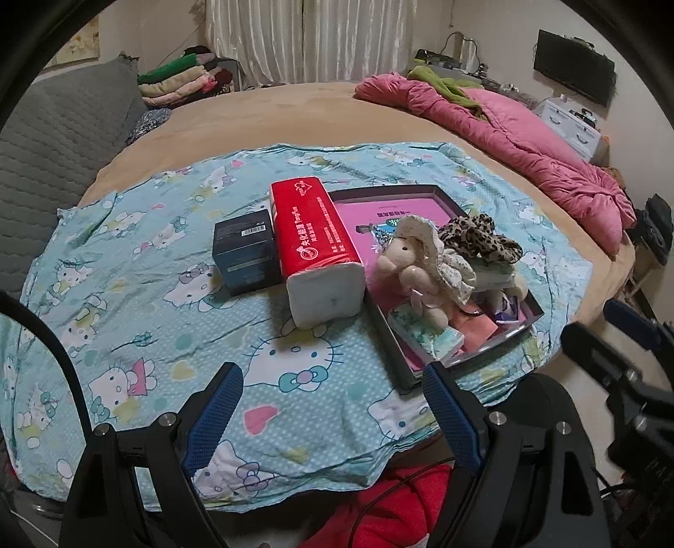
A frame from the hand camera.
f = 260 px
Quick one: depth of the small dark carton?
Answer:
About 11.1 inches
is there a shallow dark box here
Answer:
Yes
